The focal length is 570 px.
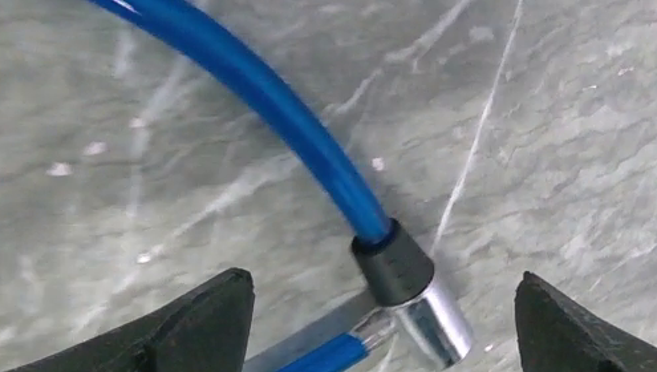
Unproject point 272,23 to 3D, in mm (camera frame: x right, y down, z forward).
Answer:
(-15, -46, 167)

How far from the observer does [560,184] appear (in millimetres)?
220

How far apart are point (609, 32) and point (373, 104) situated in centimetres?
9.4

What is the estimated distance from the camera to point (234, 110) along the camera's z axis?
17.4 cm

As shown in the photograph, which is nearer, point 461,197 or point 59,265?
point 59,265

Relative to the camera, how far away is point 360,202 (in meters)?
0.179

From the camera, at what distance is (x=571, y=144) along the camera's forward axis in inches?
8.42

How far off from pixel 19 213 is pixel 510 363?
0.664 feet

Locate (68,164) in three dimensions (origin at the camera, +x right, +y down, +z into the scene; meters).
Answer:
(-0.070, -0.006, 0.167)

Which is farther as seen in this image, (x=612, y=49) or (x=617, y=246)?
(x=617, y=246)

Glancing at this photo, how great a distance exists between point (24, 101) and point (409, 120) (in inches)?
4.30

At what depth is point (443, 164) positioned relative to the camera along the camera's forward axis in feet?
0.660

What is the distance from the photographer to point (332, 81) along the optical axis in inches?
7.03

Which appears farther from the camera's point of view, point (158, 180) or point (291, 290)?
point (291, 290)

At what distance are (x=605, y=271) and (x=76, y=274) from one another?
214mm

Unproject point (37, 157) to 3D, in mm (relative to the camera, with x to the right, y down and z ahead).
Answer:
(-77, -7, 165)

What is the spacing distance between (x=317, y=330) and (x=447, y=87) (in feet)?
0.328

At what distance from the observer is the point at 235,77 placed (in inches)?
6.22

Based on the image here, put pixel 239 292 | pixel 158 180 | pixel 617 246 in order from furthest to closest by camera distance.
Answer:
pixel 617 246
pixel 158 180
pixel 239 292

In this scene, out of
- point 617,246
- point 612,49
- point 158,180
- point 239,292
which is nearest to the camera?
point 239,292

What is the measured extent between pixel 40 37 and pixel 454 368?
194mm

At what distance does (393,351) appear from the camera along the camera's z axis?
229 millimetres

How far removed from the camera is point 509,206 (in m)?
0.217
